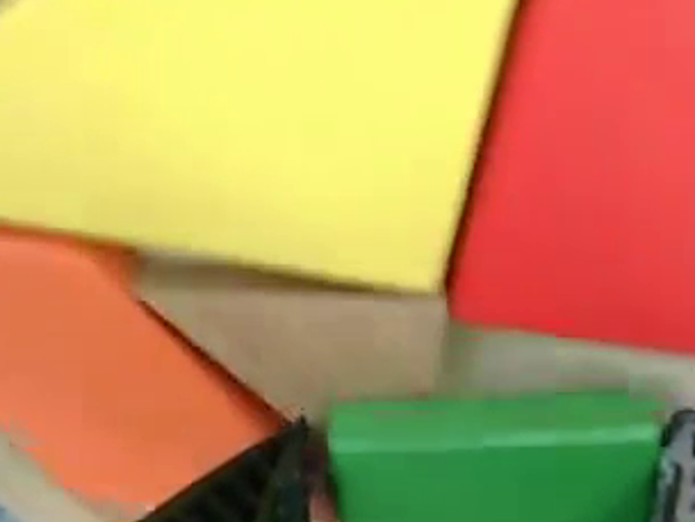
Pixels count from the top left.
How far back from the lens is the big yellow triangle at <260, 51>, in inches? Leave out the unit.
4.0
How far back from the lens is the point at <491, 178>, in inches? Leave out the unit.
4.2
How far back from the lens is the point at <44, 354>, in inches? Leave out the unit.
4.7
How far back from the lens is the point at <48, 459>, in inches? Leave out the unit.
5.0
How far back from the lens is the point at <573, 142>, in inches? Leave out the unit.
4.1
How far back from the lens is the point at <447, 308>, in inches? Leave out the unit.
4.5
